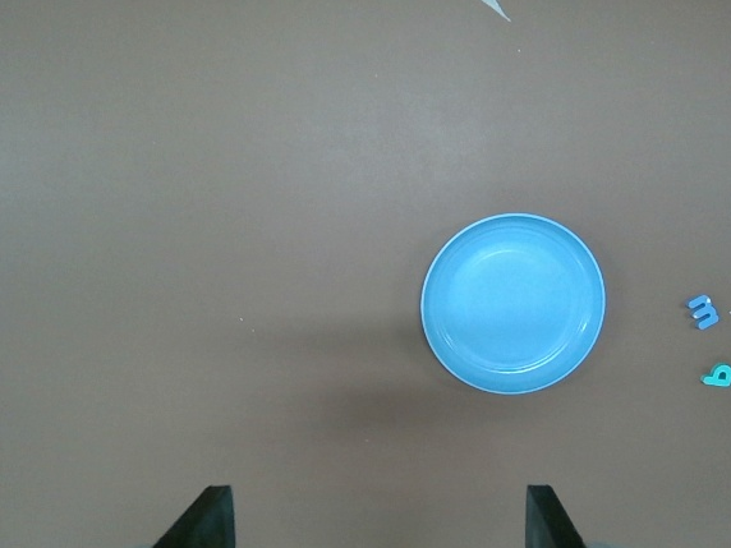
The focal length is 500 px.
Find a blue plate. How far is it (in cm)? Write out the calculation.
Location: (513, 300)
Endpoints: (448, 368), (578, 238)
Size in pixels = √((578 − 448)² + (368 − 238)²) = 184 px
Actual size ≈ 19.6 cm
Distance = focal length × actual size / size in pixels = 500 × 19.6 / 184 = 53.3 cm
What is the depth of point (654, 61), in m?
0.51
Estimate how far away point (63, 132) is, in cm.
52.4
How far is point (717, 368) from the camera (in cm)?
56.2
